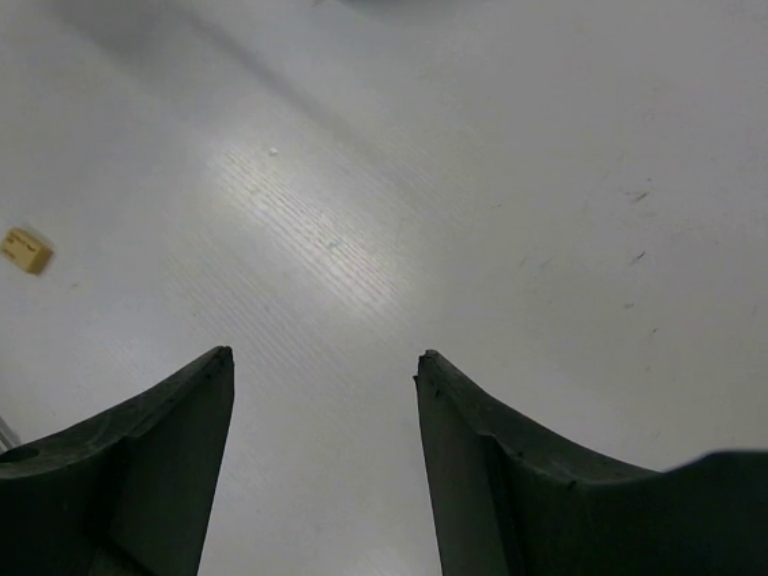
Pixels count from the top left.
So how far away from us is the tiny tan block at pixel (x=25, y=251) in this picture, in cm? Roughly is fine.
39 centimetres
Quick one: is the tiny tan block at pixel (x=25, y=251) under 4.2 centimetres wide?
yep
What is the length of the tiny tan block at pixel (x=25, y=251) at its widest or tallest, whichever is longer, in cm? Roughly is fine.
4 centimetres
